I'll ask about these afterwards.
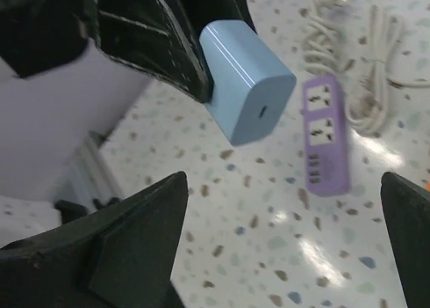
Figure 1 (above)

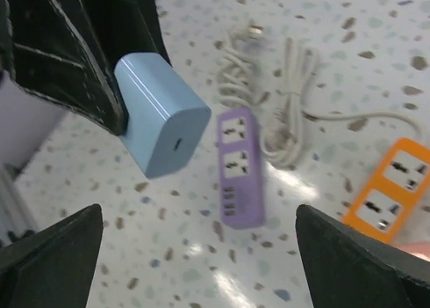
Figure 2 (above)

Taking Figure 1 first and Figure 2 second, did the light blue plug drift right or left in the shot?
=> Left
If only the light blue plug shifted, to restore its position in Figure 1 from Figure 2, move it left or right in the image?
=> Right
